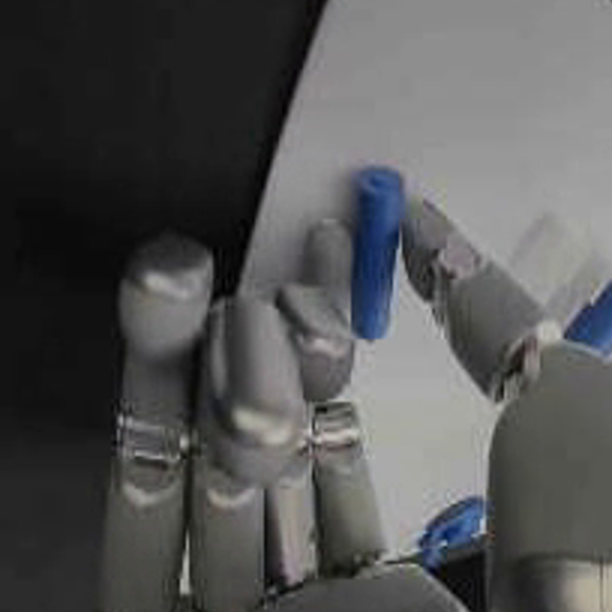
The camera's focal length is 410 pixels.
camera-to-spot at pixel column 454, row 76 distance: 0.110 m.
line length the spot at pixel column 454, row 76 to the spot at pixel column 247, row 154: 0.066 m.
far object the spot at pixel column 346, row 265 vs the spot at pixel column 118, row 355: The spot at pixel column 118, row 355.
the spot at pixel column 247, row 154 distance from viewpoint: 0.121 m.
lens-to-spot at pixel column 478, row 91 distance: 0.114 m.
